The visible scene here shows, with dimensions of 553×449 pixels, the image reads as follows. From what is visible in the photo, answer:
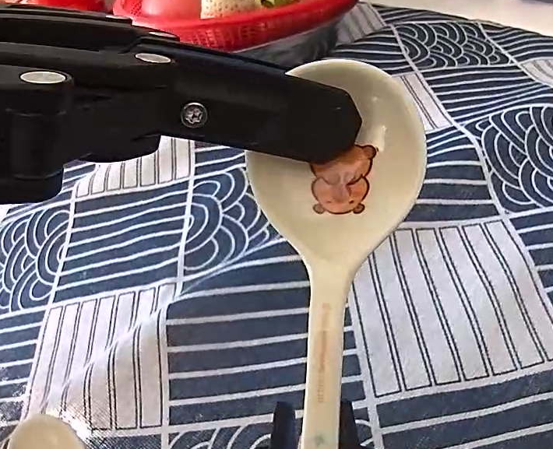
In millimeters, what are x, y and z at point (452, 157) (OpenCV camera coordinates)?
(83, -34, 217)

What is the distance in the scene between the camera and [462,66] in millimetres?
298

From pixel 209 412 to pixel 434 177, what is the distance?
0.462 ft

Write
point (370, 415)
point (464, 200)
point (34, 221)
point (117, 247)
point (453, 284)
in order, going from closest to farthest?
point (370, 415) < point (453, 284) < point (464, 200) < point (117, 247) < point (34, 221)

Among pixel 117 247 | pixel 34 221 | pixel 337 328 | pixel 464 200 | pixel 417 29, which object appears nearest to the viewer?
pixel 337 328

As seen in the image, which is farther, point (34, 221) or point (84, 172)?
point (84, 172)

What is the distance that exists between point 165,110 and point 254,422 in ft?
0.360

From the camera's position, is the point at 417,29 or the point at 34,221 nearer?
the point at 34,221

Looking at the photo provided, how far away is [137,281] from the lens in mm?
216

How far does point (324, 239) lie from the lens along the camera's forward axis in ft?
0.362

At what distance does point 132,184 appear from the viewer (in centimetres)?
27.1

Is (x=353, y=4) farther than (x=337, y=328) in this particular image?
Yes

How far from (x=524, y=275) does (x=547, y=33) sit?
0.889 feet

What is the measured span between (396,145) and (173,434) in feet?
0.401

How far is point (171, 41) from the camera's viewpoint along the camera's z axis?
109 mm

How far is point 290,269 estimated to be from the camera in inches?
7.75

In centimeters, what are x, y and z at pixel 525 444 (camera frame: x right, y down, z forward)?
(7.7, 6.6, 12.2)

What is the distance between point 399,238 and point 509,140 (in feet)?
0.285

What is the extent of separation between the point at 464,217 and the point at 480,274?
3.3cm

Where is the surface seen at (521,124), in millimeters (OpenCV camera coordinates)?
(128, -58, 229)

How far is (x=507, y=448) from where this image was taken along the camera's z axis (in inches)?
4.85

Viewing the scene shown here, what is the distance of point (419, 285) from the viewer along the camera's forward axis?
17.8 centimetres

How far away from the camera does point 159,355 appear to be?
0.180 meters
